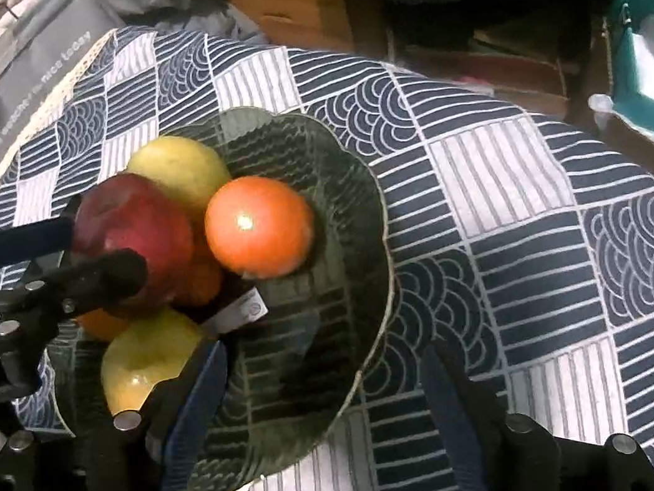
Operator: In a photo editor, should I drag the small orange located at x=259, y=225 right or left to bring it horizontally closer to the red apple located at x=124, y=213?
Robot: left
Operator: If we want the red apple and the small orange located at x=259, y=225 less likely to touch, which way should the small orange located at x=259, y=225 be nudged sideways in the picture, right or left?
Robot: right
